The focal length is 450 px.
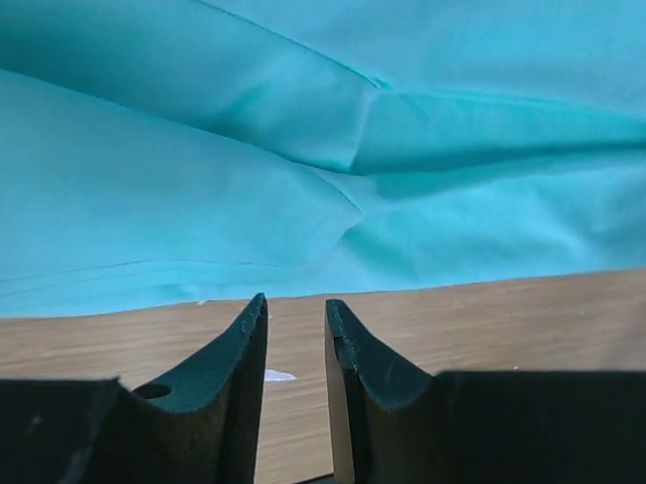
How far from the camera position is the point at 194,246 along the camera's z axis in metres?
0.201

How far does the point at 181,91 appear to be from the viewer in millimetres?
181

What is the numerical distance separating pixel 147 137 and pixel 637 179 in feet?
1.132

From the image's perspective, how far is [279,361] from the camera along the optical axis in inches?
11.68

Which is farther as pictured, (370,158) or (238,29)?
(370,158)

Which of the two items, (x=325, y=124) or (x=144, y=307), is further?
(x=144, y=307)

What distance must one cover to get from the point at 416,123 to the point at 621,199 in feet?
0.698

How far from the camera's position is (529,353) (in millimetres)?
430

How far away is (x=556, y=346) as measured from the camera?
0.445 meters

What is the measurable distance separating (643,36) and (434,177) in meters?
0.143

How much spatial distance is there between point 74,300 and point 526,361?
1.308 ft

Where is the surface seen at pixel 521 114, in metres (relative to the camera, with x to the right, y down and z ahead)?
(0.111, -0.072, 0.256)

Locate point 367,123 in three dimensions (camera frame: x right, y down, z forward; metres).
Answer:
(0.021, -0.057, 0.219)

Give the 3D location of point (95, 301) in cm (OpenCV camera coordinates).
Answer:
(-10.6, 2.8, 20.5)

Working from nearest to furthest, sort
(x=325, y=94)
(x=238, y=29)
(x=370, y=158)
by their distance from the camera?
1. (x=238, y=29)
2. (x=325, y=94)
3. (x=370, y=158)

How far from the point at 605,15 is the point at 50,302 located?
0.311 m

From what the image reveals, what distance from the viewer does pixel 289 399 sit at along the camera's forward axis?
32.3 cm

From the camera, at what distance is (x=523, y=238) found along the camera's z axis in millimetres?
320

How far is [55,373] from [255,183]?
150mm

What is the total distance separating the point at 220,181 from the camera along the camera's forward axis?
7.47 inches

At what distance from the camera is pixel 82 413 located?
3.1cm

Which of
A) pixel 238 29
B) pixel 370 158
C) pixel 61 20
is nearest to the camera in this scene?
pixel 61 20

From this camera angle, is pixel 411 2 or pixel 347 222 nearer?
pixel 411 2
